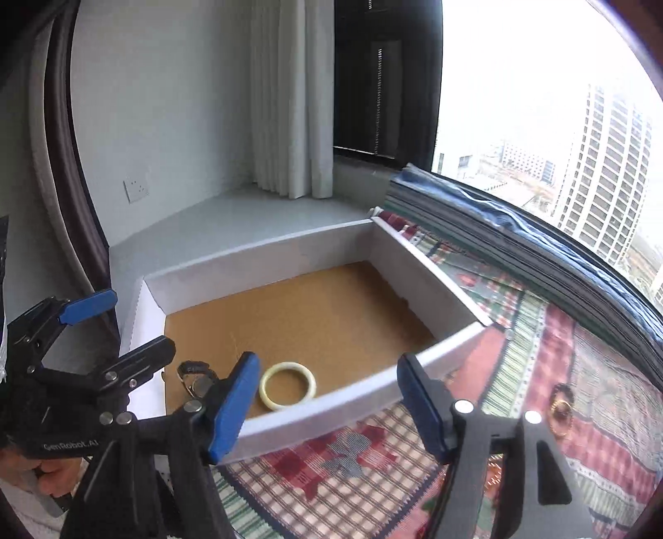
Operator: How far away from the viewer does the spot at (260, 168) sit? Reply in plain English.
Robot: It's about 87.4 cm away.
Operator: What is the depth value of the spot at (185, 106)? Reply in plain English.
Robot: Around 62.1 cm.
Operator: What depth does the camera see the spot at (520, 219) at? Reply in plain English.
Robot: 48.9 cm or so.
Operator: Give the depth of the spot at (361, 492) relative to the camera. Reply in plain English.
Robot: It's about 22.7 cm away.
